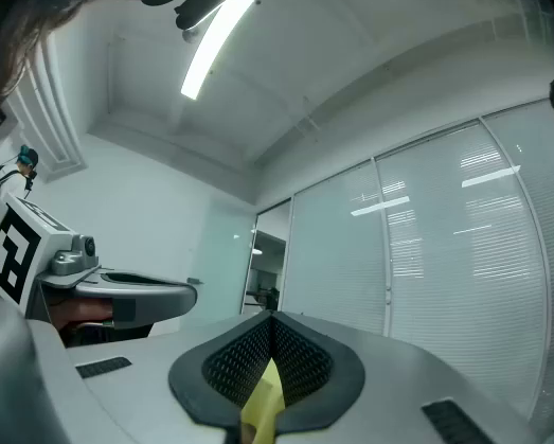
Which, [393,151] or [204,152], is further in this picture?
[204,152]

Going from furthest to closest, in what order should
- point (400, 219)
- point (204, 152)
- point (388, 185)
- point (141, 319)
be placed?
point (204, 152)
point (388, 185)
point (400, 219)
point (141, 319)

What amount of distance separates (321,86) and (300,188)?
136.3 cm

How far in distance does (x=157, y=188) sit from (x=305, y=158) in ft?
7.010

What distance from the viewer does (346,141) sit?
5.639 feet

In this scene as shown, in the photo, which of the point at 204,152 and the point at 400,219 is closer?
the point at 400,219

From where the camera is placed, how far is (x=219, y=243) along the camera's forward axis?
90.19 inches

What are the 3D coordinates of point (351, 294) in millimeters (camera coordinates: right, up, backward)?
(592, -566, -1135)

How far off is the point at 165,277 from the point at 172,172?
1.486 metres

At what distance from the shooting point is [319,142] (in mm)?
2116

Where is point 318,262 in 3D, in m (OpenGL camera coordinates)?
(0.404, -0.390, -1.499)

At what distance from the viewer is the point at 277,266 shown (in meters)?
3.025

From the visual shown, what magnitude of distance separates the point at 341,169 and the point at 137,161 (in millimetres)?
2664

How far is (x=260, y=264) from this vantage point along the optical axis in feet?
9.161

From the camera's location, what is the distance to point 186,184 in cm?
216.0

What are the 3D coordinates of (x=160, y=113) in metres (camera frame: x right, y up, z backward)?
(-1.855, 1.775, -1.965)

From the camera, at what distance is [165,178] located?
77.88 inches

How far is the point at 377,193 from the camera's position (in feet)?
4.116

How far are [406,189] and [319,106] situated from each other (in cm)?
182.4

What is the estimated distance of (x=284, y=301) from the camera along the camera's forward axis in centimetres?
163.6

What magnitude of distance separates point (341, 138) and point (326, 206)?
3.032 ft

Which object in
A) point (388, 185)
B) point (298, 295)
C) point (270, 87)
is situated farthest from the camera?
point (270, 87)

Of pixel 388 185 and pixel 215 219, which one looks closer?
pixel 388 185
